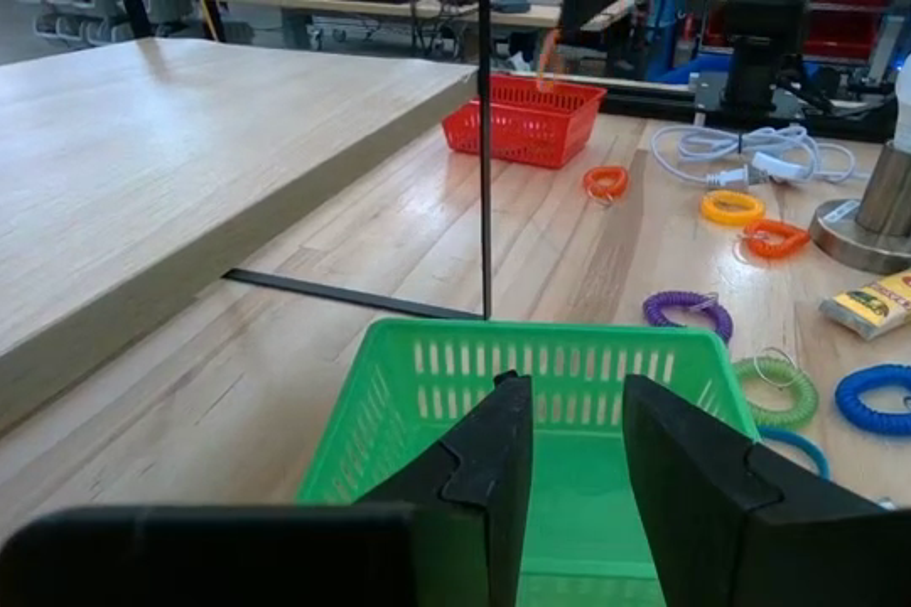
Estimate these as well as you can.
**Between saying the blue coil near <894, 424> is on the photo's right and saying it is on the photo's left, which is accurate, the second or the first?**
the first

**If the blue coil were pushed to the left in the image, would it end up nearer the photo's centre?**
yes

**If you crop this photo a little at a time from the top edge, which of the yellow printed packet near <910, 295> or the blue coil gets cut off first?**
the yellow printed packet

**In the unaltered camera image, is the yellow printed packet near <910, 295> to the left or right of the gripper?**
right

